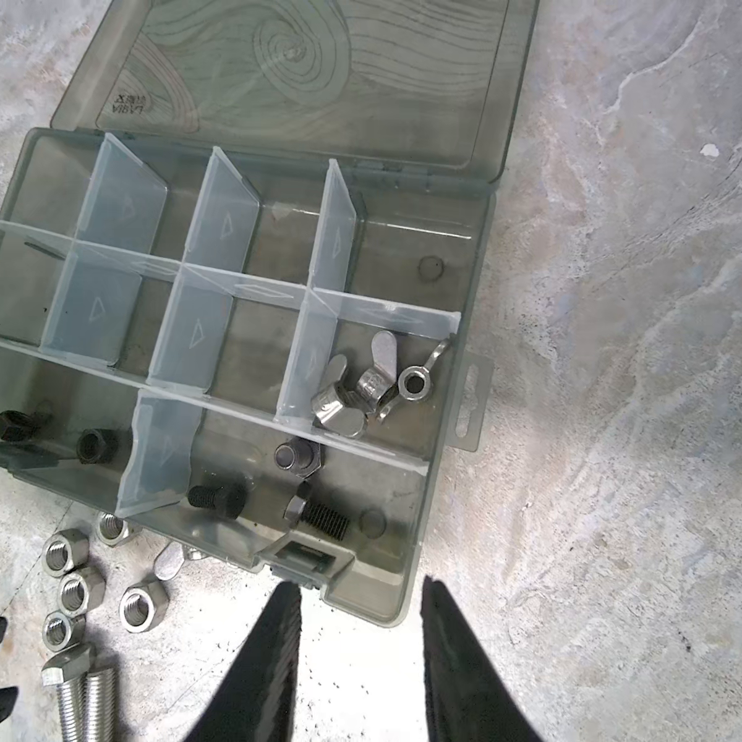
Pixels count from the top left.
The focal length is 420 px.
Tell me the sideways distance I'd have to cover to line up with the nut seen at x=82, y=585. [centimetres] No need to be exact. Just the number. Count right as positive.
-17
What's the approach-axis offset to the nut seen at x=82, y=585 from the fingertips (centimetres)? No need to be exact. Just the number.
12
